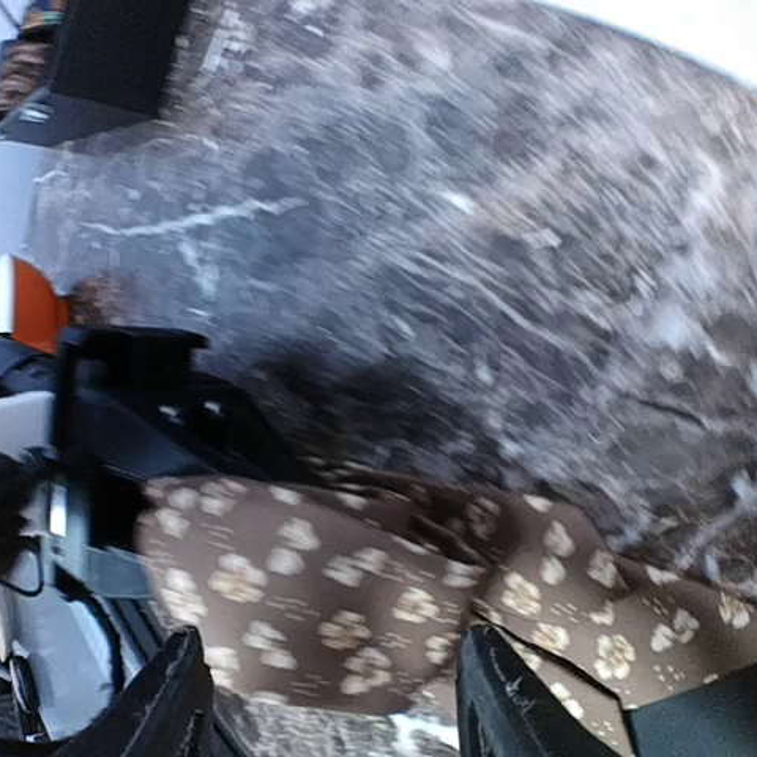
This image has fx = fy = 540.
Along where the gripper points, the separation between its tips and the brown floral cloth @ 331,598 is 0.014 meters.
